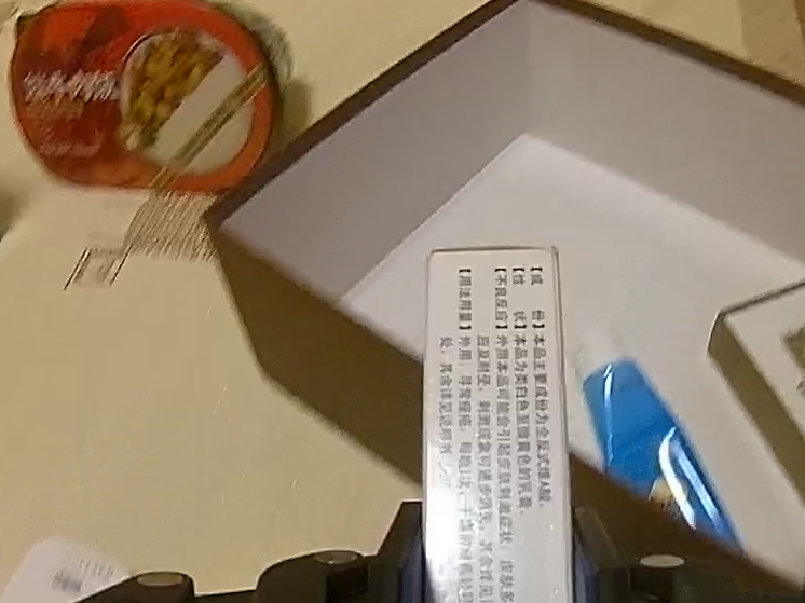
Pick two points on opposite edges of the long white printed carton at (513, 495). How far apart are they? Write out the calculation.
True size ≈ 2.5 cm
Endpoints: (424, 495), (570, 495)
Size in pixels = 570 − 424 = 146 px
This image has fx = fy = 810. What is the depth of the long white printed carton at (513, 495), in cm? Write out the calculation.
Distance = focal length × true size ÷ size in pixels = 810 × 2.5 ÷ 146 = 13.9 cm
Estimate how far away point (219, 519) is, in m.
0.369
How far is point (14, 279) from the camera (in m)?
0.460
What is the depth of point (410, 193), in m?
0.458
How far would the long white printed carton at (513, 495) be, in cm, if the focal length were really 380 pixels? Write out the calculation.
Distance = focal length × true size ÷ size in pixels = 380 × 2.5 ÷ 146 = 6.5 cm
